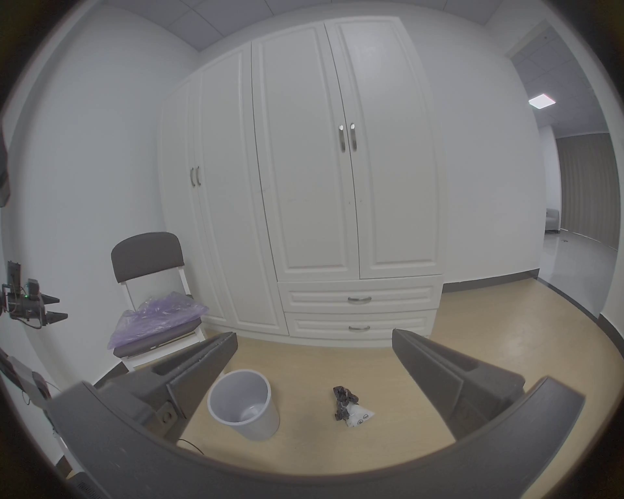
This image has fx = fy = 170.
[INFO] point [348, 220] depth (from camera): 68.1 cm
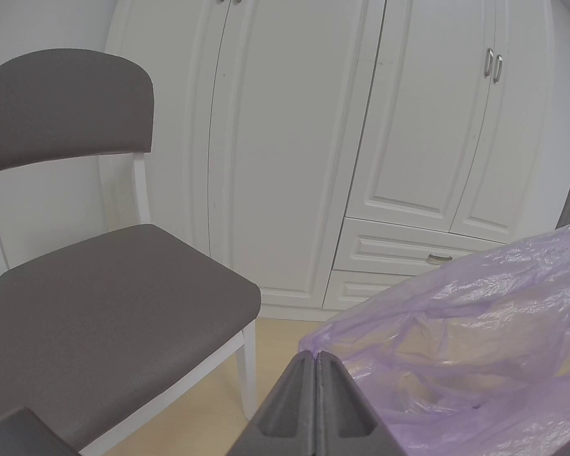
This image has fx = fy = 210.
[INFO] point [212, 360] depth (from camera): 24.6 cm
